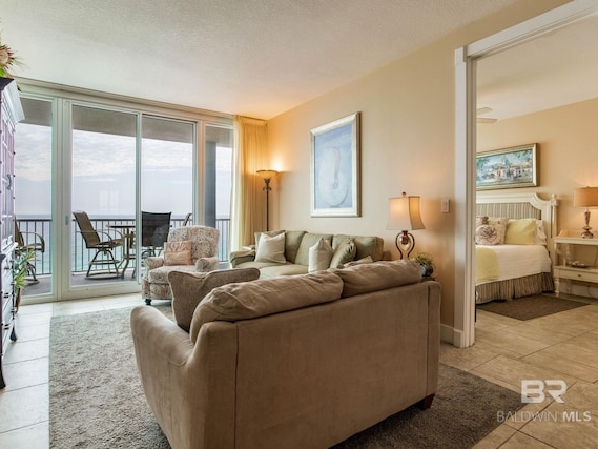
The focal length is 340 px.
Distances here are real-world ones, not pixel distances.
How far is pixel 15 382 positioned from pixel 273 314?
2.10 meters

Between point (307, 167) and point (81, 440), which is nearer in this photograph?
point (81, 440)

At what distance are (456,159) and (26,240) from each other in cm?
530

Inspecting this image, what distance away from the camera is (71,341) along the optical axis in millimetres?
2927

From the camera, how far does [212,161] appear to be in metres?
5.50

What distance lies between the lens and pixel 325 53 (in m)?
3.36

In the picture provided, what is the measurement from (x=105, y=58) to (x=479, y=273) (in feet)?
15.8

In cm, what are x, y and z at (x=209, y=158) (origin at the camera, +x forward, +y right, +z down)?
(547, -143, -106)

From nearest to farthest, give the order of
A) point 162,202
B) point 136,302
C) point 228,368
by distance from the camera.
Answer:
point 228,368 → point 136,302 → point 162,202

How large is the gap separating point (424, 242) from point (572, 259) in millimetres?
3210

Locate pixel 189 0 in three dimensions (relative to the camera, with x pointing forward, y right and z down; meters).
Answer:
(2.51, -0.81, -1.65)

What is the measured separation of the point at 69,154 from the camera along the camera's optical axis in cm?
436

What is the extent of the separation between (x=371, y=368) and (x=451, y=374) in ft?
3.62

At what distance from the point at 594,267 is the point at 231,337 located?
552 cm

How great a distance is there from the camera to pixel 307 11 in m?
2.66

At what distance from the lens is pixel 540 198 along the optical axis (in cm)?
529

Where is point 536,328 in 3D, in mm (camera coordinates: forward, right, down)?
(3403, 2303, 1011)

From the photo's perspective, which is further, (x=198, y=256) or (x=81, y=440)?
(x=198, y=256)

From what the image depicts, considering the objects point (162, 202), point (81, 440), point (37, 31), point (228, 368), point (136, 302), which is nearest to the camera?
point (228, 368)

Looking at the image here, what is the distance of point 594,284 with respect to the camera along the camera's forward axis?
185 inches

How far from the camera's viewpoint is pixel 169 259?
4294 mm

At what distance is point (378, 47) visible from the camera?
10.7 feet

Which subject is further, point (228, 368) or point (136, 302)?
point (136, 302)
